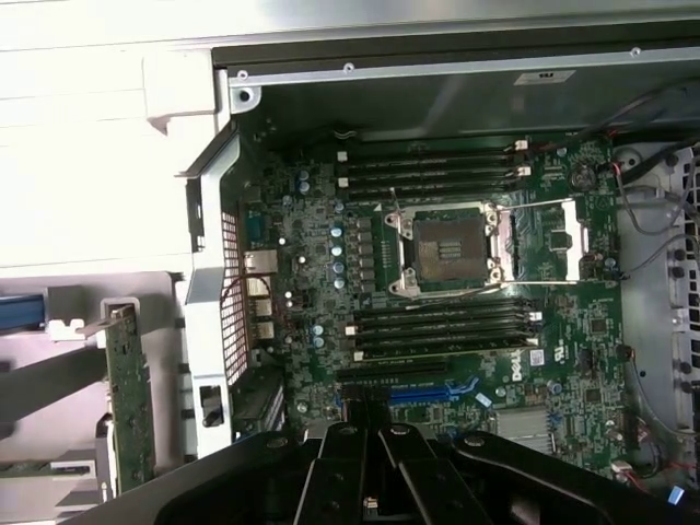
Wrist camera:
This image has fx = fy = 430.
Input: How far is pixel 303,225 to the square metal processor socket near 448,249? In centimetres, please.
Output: 12.0 centimeters
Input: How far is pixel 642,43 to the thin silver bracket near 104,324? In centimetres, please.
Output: 35.2 centimeters
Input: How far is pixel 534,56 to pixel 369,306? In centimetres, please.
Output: 21.2 centimeters
